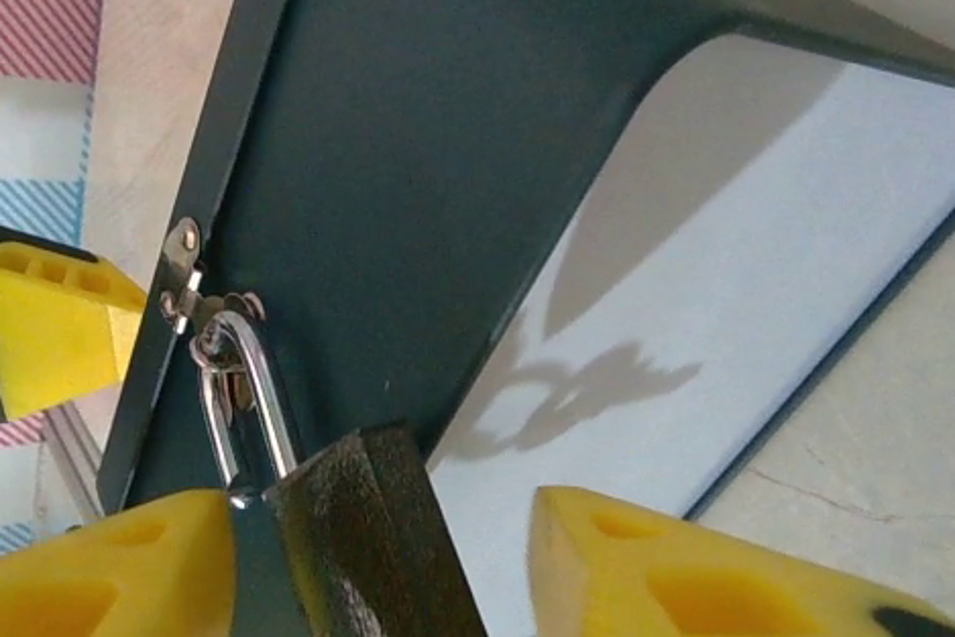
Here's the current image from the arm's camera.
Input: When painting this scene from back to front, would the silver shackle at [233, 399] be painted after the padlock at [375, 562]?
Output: No
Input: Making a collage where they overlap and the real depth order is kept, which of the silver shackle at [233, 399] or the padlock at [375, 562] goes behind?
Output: The silver shackle
